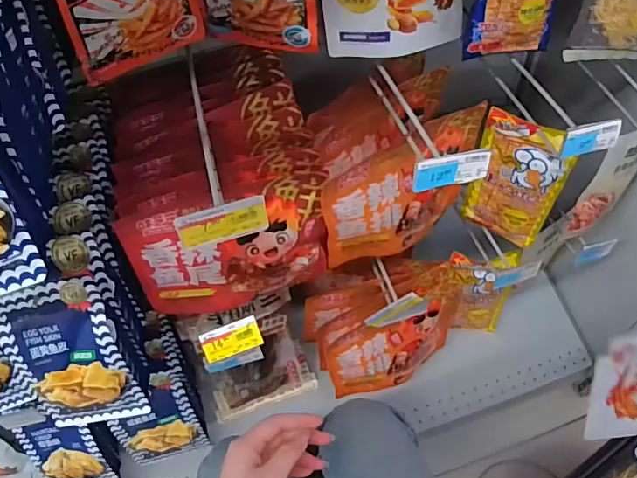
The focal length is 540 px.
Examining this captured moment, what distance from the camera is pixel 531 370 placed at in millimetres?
1008

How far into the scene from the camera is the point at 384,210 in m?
0.691

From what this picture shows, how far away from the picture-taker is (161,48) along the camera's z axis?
60.3 cm

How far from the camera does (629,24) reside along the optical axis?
56.7cm

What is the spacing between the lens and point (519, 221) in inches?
30.79

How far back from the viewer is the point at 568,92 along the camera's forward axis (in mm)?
899

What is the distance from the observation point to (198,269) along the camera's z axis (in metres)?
0.647

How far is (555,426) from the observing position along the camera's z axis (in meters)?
0.998

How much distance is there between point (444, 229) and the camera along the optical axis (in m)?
1.151
